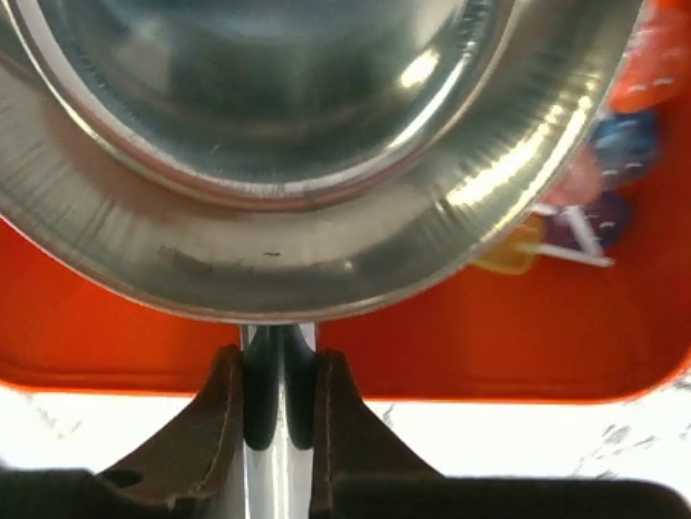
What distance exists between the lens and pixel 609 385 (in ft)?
0.494

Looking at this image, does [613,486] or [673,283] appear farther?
[673,283]

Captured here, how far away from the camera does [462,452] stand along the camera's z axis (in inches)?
10.90

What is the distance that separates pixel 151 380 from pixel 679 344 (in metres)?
0.131

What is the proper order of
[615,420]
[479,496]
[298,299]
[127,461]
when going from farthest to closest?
[615,420] → [298,299] → [127,461] → [479,496]

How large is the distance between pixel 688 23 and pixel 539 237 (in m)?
0.062

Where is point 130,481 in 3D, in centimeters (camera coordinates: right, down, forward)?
(-2.6, 2.7, 7.1)

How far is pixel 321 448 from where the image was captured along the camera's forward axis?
0.086 m

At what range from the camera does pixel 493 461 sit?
282mm

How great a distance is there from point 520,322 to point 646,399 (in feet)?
0.373

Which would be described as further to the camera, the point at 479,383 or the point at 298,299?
the point at 479,383

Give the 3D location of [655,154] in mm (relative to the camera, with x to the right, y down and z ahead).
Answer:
(80, -27, 159)

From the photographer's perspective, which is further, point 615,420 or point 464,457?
point 464,457

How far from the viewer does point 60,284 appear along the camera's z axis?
6.46 inches

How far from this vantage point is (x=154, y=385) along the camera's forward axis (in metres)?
0.144

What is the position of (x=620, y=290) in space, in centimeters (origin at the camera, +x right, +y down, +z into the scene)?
(7.8, 0.9, 17.4)

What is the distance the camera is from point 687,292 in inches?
6.00

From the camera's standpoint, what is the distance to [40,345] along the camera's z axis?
0.150 meters

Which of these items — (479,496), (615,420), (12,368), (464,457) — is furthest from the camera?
(464,457)

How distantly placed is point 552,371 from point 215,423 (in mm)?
94

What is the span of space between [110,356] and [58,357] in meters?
0.013

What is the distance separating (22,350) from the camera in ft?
0.483

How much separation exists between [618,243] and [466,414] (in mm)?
110
